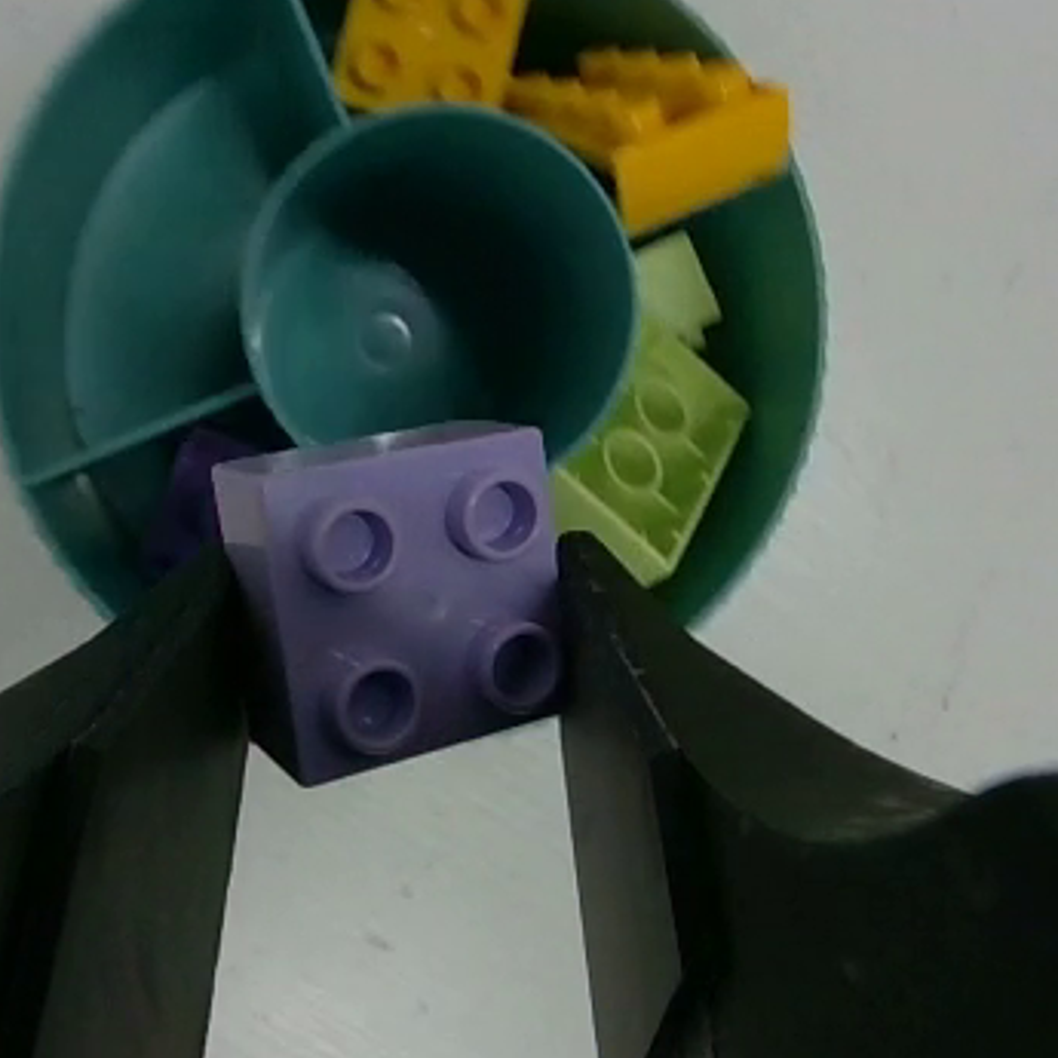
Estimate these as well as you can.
the purple brick at column 394, row 556 est. width: 0.031 meters
the purple brick at column 394, row 556 / the small green brick at column 639, row 486 distance: 0.115 meters
the small green brick at column 639, row 486 observed depth: 0.229 meters
